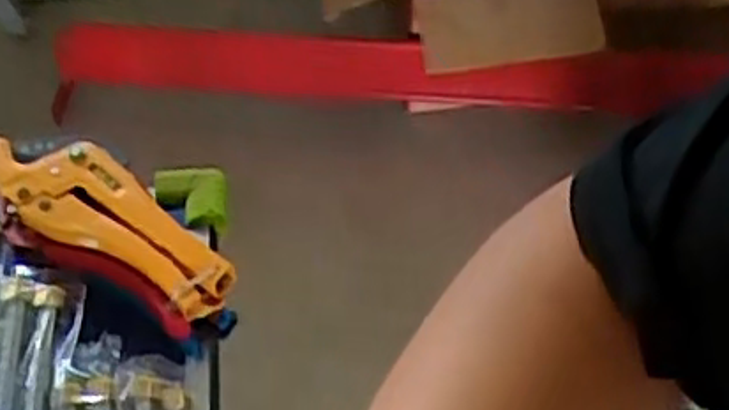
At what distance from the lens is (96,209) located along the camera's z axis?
2.463 feet

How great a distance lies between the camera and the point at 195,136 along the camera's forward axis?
5.652ft

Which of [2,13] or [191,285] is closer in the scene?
[191,285]

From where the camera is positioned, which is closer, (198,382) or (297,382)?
(198,382)

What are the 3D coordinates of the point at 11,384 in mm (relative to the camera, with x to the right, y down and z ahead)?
(-235, 119, 699)

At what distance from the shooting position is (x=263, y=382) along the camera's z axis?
5.644 feet

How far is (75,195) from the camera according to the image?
0.753 metres

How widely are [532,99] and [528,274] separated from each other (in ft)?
4.941

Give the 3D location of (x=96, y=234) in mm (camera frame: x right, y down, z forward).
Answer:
(-188, 20, 739)

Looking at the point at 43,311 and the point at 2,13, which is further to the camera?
the point at 2,13

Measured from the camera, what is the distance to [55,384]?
69.5 cm

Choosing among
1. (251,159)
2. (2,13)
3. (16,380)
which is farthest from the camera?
(2,13)

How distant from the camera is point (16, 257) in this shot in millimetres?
765

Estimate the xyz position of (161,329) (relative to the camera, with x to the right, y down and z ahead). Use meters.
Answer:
(-0.145, 0.089, 0.755)

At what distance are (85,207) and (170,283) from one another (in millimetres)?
88

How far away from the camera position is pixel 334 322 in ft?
5.798

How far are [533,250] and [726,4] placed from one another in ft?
5.489

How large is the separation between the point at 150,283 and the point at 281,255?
0.977 meters

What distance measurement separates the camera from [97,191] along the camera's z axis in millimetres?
753

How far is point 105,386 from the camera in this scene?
696mm

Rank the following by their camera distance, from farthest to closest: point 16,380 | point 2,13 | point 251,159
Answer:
point 2,13
point 251,159
point 16,380

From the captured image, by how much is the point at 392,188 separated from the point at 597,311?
4.746ft

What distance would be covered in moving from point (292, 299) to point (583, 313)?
1.418 m
